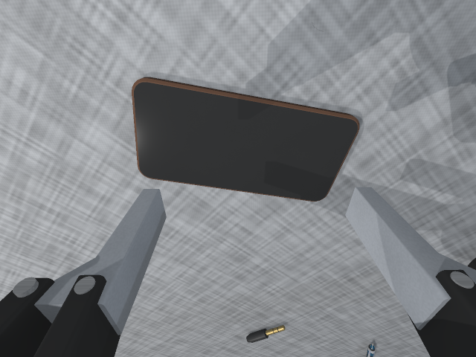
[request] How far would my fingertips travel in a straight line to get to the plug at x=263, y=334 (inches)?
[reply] Roughly 11.8 inches.
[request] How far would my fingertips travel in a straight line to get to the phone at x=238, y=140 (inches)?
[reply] Roughly 2.6 inches.
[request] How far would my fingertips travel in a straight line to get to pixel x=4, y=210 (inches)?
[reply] Roughly 9.6 inches.
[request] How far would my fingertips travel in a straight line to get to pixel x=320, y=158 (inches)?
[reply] Roughly 3.3 inches.
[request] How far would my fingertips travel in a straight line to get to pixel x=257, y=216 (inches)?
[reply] Roughly 4.1 inches.
